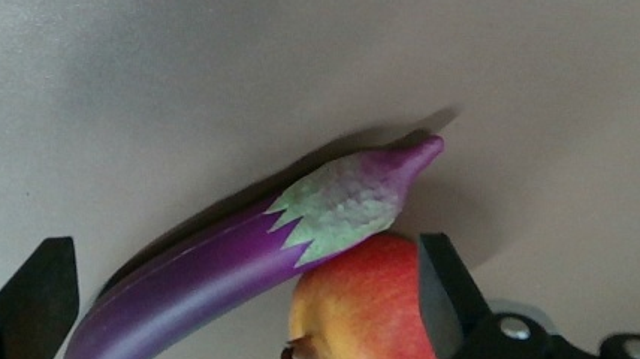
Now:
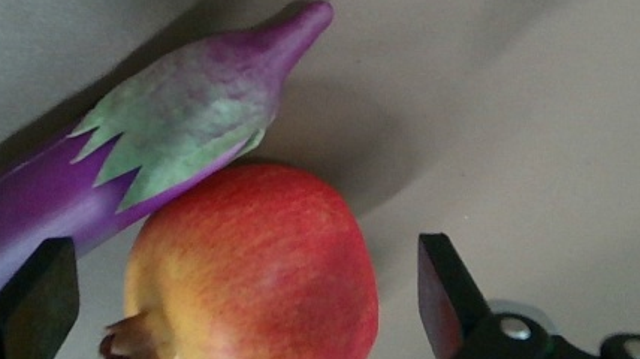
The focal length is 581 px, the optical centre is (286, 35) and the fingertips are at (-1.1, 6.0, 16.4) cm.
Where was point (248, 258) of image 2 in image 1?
[382, 306]
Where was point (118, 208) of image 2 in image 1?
[296, 264]
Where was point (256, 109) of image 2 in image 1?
[390, 207]
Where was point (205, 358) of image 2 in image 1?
out of view
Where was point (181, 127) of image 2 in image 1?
[342, 216]
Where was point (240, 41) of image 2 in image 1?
[380, 158]
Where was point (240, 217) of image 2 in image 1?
[375, 277]
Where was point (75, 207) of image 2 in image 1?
[267, 260]
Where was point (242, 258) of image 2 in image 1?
[379, 305]
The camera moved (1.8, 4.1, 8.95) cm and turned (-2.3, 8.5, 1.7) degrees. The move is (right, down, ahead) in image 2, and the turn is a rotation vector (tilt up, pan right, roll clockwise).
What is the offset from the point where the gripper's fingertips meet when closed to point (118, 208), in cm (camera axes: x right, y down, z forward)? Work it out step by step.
Match in image 1: (296, 264)
Lens distortion: small
With the camera's turn undone = (296, 264) rotated by (2.3, -8.5, -1.7) degrees = (216, 240)
Shift in x = 216 - 118 = 98 px
Pixels from centre = 216 - 286 = -70 px
Depth = (focal length · move right - pixels from centre · move ahead) / shift = (581 · 1.8 - (-70) · 8.95) / 98 = (1045.8 - (-626.5)) / 98 = 1672.3 / 98 = 17.1 cm
Right of the camera = (x - centre x) · depth / focal length = (118 - 286) · 17.1 / 581 = -4.9 cm
Down from the camera = (y - centre y) · depth / focal length = (208 - 35) · 17.1 / 581 = 5.1 cm
Offset = (right, down, depth) - fingertips = (-4.9, 5.1, 17.1) - (-1.1, 6.0, 16.4) = (-3.8, -0.9, 0.7) cm
Between the fingers? maybe
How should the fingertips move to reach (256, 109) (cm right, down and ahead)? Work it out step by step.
Match in image 1: (390, 207)
Lens distortion: small
With the camera's turn undone = (390, 207) rotated by (2.3, -8.5, -1.7) degrees = (307, 178)
Shift in y = 178 - 109 = 69 px
Pixels from centre = 178 - 35 = 143 px
Depth = (focal length · move down - pixels from centre · move ahead) / shift = (581 · 4.1 - 143 · 8.95) / 69 = (2382.1 - 1279.85) / 69 = 1102.25 / 69 = 16.0 cm
Right of the camera = (x - centre x) · depth / focal length = (256 - 286) · 16.0 / 581 = -0.8 cm
Down from the camera = (y - centre y) · depth / focal length = (109 - 35) · 16.0 / 581 = 2.0 cm
Offset = (right, down, depth) - fingertips = (-0.8, 2.0, 16.0) - (-1.1, 6.0, 16.4) = (0.3, -4.0, -0.4) cm
Between the fingers? no
